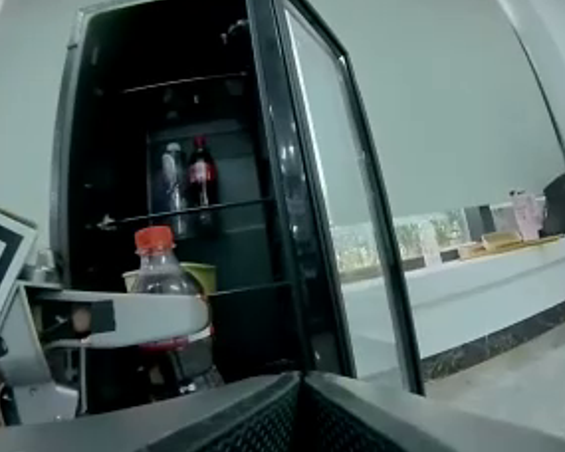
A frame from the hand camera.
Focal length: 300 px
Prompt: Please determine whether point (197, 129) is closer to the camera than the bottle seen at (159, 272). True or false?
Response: False

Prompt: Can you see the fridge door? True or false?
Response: True

